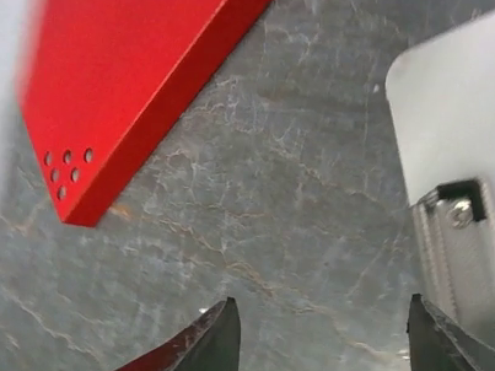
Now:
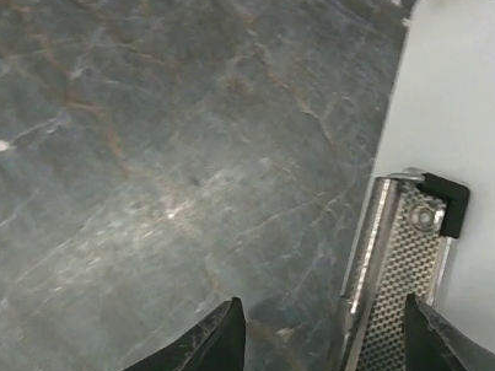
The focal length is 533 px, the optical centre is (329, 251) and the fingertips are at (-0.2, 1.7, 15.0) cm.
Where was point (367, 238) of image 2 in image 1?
[426, 254]
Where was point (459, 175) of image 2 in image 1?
[466, 173]
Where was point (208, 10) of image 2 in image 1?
[274, 168]
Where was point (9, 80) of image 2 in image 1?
[196, 271]
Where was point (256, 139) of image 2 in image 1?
[331, 228]
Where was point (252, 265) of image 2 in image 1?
[364, 313]
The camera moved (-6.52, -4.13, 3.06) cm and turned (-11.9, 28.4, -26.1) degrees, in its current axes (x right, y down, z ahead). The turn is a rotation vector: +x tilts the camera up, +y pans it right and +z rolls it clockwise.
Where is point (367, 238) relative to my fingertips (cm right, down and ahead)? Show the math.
In image 1: (426, 254)
Lens distortion: small
Without the rotation = (426, 254) rotated by (11.9, -28.4, 26.1) degrees = (178, 124)
Parallax in x = 178 - 367 = -189 px
Pixels from centre = 178 - 329 = -151 px
Depth = (focal length * move right - pixels from centre * move ahead) / parallax = (533 * (-6.52) - (-151) * 3.06) / (-189) = (-3475.16 - (-462.06)) / (-189) = -3013.1 / (-189) = 15.9 cm
Right of the camera = (x - centre x) * depth / focal length = (367 - 329) * 15.9 / 533 = 1.1 cm
Down from the camera = (y - centre y) * depth / focal length = (238 - 251) * 15.9 / 533 = -0.4 cm
From the fingertips = (right, down, depth) - fingertips = (1.1, -0.4, 15.9) - (-0.2, 1.7, 15.0) = (1.3, -2.1, 0.9) cm
Would closing now pinch that exact spot? no
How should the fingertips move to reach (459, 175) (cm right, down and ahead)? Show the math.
In image 1: (466, 173)
Lens distortion: small
Without the rotation = (466, 173) rotated by (11.9, -28.4, 26.1) degrees = (252, 70)
Parallax in x = 252 - 459 = -207 px
Pixels from centre = 252 - 329 = -77 px
Depth = (focal length * move right - pixels from centre * move ahead) / parallax = (533 * (-6.52) - (-77) * 3.06) / (-207) = (-3475.16 - (-235.62)) / (-207) = -3239.54 / (-207) = 15.6 cm
Right of the camera = (x - centre x) * depth / focal length = (459 - 329) * 15.6 / 533 = 3.8 cm
Down from the camera = (y - centre y) * depth / focal length = (175 - 251) * 15.6 / 533 = -2.2 cm
From the fingertips = (right, down, depth) - fingertips = (3.8, -2.2, 15.6) - (-0.2, 1.7, 15.0) = (4.0, -3.9, 0.6) cm
Would closing now pinch that exact spot? no
